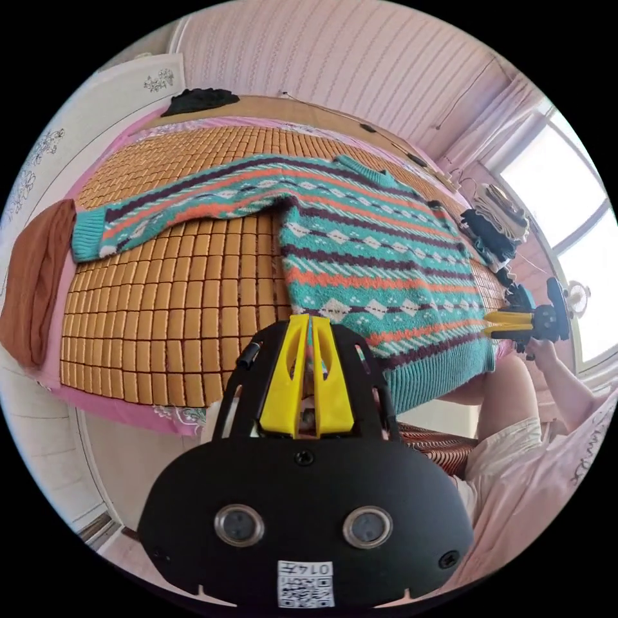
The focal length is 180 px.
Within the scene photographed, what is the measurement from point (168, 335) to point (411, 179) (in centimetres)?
99.4

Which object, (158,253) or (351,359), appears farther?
(158,253)

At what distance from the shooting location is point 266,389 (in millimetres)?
72

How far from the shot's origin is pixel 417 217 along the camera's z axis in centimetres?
41.8

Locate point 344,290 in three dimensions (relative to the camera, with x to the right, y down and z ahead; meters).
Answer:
(0.050, -0.037, 0.258)

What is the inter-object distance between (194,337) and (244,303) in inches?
2.99

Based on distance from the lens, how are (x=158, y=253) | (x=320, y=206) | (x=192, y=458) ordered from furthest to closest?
(x=320, y=206) > (x=158, y=253) > (x=192, y=458)

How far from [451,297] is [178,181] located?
649 millimetres

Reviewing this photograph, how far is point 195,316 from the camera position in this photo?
0.200m

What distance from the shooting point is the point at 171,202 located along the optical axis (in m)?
0.227

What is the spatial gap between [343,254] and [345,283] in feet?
0.169

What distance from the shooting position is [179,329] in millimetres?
190

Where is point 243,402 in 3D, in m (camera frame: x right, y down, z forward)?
(-0.027, 0.035, 0.066)

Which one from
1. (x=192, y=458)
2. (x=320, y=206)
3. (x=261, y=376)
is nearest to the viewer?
(x=192, y=458)

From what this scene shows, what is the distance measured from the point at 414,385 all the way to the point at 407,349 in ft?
0.200

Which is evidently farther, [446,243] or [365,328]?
[446,243]

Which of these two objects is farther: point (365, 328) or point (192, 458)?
point (365, 328)

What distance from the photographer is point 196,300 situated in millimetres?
206

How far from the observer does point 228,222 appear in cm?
25.4

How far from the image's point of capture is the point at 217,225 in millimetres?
246

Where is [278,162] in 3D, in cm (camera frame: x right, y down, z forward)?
(-7.0, -33.4, 30.9)

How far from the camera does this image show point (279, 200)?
0.842 feet

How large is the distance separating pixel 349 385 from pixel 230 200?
32.2cm
